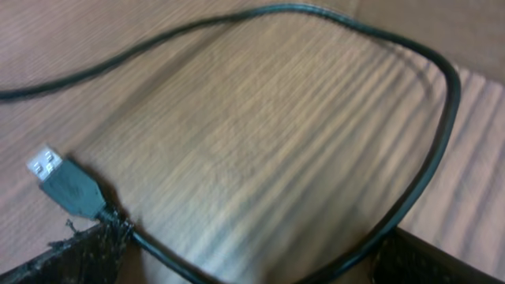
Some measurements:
**Question:** If the gripper and the metal connector were listed in the camera's left-to-right order, would the metal connector come first?
**Answer:** Yes.

**Question:** From the camera's view, which side of the gripper is the USB plug on, right or left?
**Answer:** Left.

